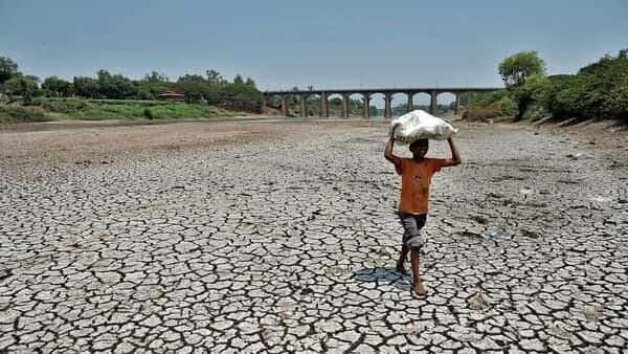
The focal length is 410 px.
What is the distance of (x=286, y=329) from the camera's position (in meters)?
3.28

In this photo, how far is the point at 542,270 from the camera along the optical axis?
436 centimetres

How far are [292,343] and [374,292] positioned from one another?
1.09 m

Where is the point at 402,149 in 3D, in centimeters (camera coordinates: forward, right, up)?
(1662, 357, 112)

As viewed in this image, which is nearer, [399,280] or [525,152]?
[399,280]

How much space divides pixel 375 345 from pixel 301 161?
10067 millimetres

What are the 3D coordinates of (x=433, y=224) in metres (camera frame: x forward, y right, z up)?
(6.07, 1.76, -0.70)

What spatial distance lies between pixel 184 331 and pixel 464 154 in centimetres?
1366

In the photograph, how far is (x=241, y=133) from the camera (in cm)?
2820

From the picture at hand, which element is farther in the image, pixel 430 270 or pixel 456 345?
pixel 430 270

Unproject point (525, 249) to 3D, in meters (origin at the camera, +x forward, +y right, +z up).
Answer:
(5.00, 2.57, -0.88)

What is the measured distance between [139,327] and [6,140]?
921 inches

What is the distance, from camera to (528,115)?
124ft

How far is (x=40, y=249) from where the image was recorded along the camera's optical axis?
505 cm

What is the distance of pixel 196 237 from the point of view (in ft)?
18.1

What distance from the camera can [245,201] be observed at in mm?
7500

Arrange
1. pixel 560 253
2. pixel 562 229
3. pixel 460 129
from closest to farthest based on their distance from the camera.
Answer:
pixel 560 253 < pixel 562 229 < pixel 460 129

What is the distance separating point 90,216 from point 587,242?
23.3ft

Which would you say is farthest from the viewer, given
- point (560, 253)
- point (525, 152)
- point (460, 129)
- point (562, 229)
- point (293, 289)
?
point (460, 129)

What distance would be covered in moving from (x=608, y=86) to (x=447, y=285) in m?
25.3

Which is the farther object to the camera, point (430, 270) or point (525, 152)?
point (525, 152)

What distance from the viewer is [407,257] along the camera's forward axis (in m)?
4.77

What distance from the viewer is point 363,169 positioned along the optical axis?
1138 cm
